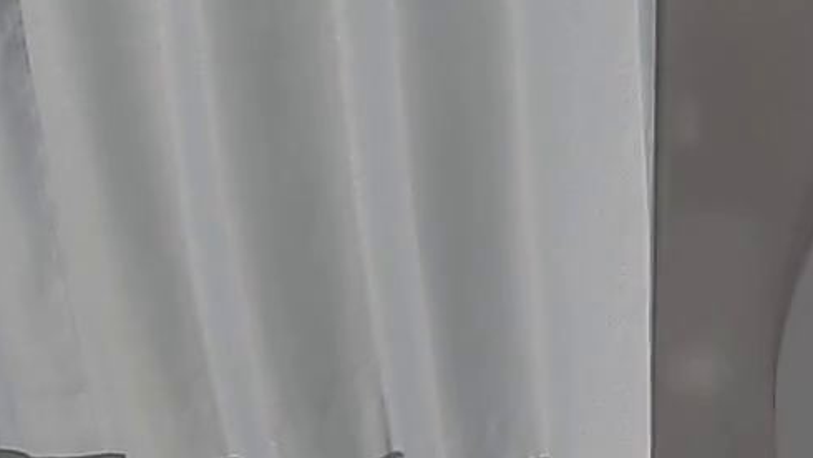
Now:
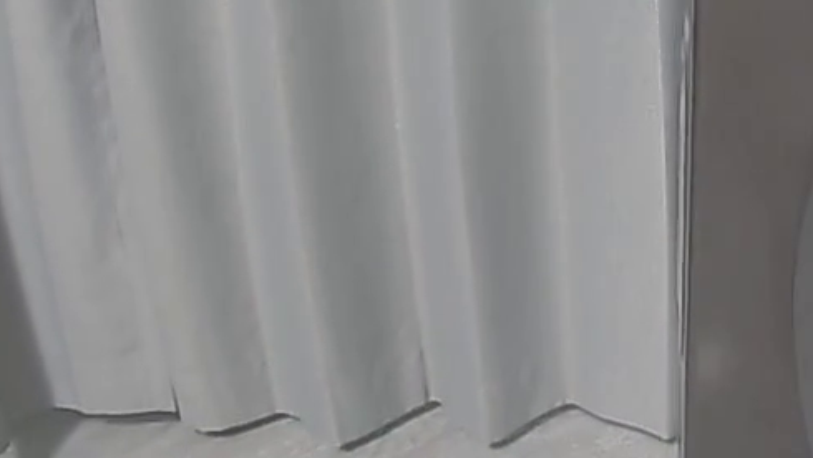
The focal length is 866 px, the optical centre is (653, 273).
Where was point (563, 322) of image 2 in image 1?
[536, 361]
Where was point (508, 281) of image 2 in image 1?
[474, 317]
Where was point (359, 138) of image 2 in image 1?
[310, 161]
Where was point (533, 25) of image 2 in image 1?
[499, 36]
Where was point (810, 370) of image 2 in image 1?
out of view
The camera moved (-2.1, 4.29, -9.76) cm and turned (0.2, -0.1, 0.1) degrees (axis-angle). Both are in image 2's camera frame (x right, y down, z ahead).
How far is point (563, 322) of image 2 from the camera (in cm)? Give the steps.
In image 1: (536, 361)
Lens distortion: small
Without the rotation = (536, 361) rotated by (-0.2, 0.1, -0.1) degrees = (538, 364)
Disparity in y = 364 - 322 = 42 px
Pixels from centre = 364 - 273 = 91 px
Depth = (focal length * move down - pixels from centre * move ahead) / disparity = (866 * 4.29 - 91 * (-9.76)) / 42 = (3715.14 - (-888.16)) / 42 = 4603.3 / 42 = 109.6 cm
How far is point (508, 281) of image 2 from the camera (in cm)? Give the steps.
In image 1: (474, 317)
Lens distortion: small
Without the rotation = (474, 317) rotated by (-0.2, 0.1, -0.1) degrees = (476, 320)
Disparity in y = 320 - 281 = 39 px
Pixels from centre = 320 - 273 = 47 px
Depth = (focal length * move down - pixels from centre * move ahead) / disparity = (866 * 4.29 - 47 * (-9.76)) / 39 = (3715.14 - (-458.72)) / 39 = 4173.86 / 39 = 107.0 cm
